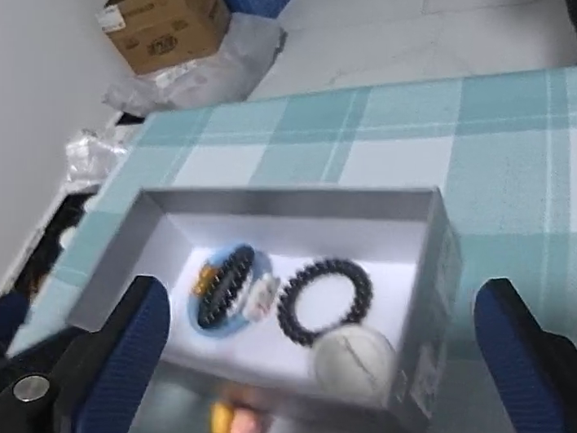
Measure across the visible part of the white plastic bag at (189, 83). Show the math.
Physical size ≈ 44.6 cm
Edge pixels: (135, 115), (283, 31)
Apparent size = √((283 - 135)² + (115 - 31)²) = 170 px
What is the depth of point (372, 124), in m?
0.351
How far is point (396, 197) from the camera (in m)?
0.219
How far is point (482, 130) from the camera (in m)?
0.306
